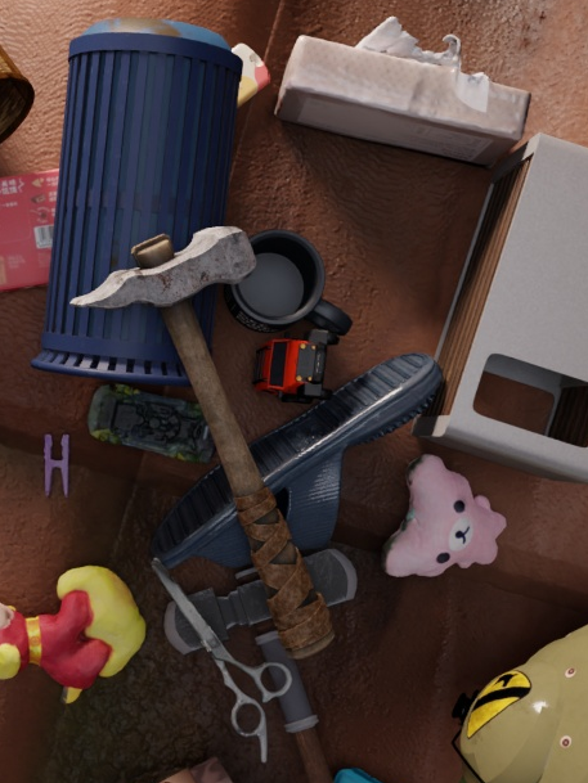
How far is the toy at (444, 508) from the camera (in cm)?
92.4
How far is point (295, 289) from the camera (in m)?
0.875
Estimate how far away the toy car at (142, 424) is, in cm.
93.2
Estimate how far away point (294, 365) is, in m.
0.875
